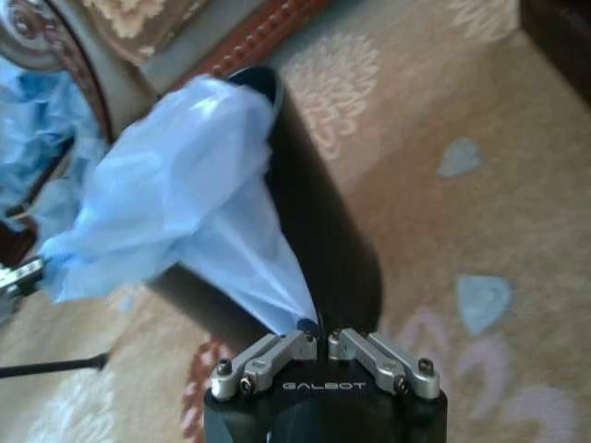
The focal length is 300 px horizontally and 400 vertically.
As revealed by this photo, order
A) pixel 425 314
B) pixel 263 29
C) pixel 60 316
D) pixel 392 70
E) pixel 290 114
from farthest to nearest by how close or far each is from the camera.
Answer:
pixel 60 316 > pixel 263 29 > pixel 392 70 > pixel 425 314 > pixel 290 114

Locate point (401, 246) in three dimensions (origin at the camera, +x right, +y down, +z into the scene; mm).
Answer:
(152, 21, 443)

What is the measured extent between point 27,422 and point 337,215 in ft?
3.159

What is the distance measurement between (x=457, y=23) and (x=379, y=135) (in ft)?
0.765

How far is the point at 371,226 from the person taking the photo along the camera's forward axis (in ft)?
1.603

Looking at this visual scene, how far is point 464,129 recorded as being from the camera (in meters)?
0.475

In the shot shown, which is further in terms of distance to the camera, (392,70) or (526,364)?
(392,70)

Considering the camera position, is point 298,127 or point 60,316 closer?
point 298,127

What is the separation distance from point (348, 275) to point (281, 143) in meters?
0.147

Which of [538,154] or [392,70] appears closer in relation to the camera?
[538,154]

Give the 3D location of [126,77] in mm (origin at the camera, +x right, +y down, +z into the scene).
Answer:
(-501, -330, 870)

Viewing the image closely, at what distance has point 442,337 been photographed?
35.8cm

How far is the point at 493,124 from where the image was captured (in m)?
0.451

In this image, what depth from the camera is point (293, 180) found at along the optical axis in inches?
11.34

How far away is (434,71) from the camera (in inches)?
22.29

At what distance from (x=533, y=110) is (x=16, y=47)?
3.900ft

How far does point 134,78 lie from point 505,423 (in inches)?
39.92

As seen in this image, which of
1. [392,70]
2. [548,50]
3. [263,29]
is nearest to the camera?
[548,50]

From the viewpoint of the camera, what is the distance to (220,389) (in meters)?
0.118

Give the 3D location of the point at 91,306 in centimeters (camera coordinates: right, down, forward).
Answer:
(-61.6, 17.7, 89.2)

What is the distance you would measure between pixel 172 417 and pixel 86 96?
2.551 ft

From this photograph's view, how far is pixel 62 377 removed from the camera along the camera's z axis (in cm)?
79.5

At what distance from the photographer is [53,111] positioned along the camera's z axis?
1190 millimetres
